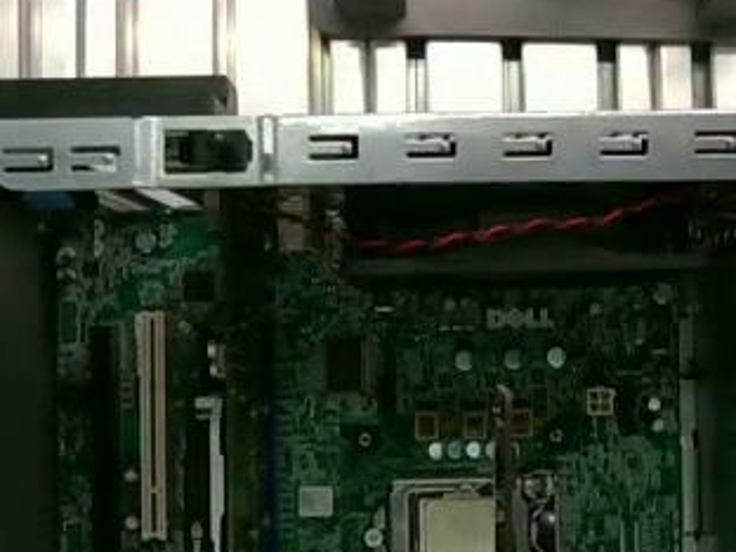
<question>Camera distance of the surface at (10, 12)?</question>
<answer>Approximately 39.9 cm</answer>
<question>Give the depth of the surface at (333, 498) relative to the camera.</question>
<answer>Approximately 36.5 cm</answer>
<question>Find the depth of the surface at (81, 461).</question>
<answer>Approximately 37.0 cm</answer>
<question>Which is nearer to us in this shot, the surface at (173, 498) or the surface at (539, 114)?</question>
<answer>The surface at (539, 114)</answer>
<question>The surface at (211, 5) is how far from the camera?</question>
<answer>Approximately 39.4 cm</answer>
